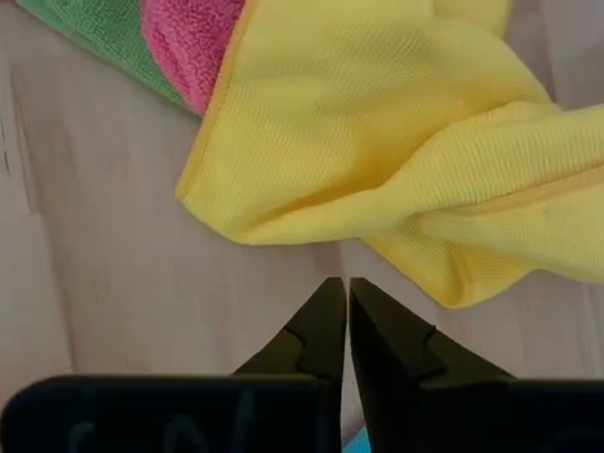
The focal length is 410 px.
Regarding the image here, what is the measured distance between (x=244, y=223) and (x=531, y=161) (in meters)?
0.119

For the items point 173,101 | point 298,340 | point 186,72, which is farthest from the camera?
point 173,101

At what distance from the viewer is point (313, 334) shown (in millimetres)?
72

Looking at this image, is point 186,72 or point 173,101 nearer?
point 186,72

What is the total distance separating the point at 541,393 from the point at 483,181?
12.8 centimetres

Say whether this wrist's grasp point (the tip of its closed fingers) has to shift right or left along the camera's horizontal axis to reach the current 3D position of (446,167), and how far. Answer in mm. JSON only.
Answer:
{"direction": "right", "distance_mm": 40}

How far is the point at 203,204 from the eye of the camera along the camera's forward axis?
182 millimetres

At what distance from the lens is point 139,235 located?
19.9cm

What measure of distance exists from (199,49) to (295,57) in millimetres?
39

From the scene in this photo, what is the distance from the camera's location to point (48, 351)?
0.194m

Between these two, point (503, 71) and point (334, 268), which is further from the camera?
point (334, 268)

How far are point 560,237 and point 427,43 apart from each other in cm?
8.9

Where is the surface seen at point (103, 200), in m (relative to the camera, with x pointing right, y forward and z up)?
(-0.095, 0.198, 0.012)

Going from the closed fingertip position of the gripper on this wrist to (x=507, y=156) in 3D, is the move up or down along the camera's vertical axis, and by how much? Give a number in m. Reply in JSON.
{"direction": "up", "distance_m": 0.046}

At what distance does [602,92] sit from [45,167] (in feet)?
0.982

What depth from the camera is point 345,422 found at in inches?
8.16

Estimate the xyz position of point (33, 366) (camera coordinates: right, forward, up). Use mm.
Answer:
(-126, 193, -66)

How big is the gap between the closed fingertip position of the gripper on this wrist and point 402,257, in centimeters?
9.8

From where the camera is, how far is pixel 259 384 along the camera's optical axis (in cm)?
3.6

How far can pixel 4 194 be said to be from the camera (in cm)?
19.3

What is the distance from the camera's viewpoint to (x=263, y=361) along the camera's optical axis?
0.207 ft

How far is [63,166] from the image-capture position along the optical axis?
196mm

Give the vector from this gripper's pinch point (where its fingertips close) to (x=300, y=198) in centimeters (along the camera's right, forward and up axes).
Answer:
(-1.5, 7.1, 3.3)

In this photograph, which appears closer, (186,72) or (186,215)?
(186,72)

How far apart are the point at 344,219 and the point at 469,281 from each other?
0.074m

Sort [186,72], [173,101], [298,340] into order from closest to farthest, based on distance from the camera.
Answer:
[298,340] < [186,72] < [173,101]

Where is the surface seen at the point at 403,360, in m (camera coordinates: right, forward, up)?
(0.016, 0.064, -0.021)
